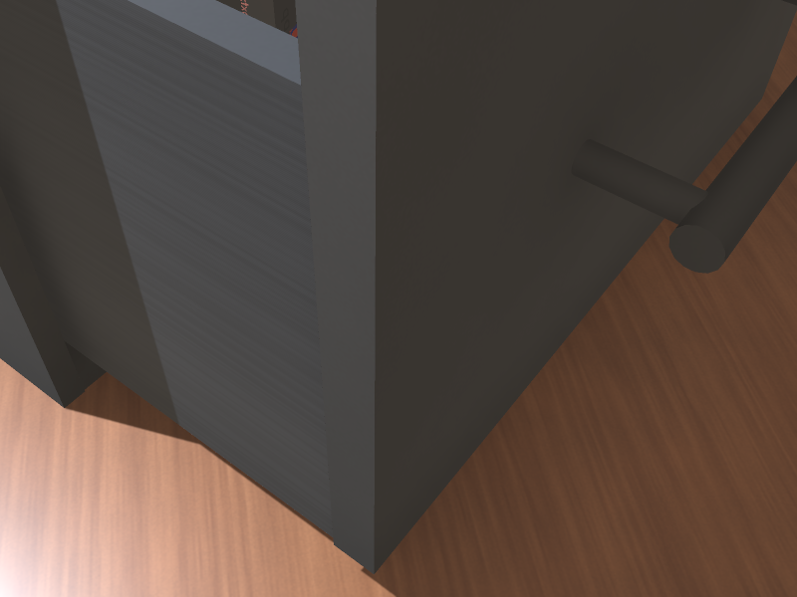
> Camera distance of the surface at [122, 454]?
approx. 24 centimeters
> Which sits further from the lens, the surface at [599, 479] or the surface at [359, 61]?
the surface at [599, 479]
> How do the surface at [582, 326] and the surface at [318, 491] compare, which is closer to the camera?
the surface at [318, 491]
